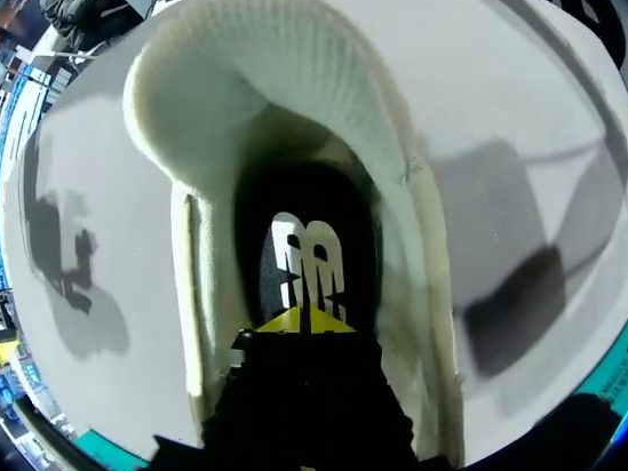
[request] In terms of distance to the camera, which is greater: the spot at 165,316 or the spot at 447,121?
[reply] The spot at 165,316.
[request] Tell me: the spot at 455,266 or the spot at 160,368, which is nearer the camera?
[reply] The spot at 455,266.
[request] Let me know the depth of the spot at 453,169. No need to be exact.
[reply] ~13 centimeters.
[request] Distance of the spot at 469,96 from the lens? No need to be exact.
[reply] ~13 centimeters.
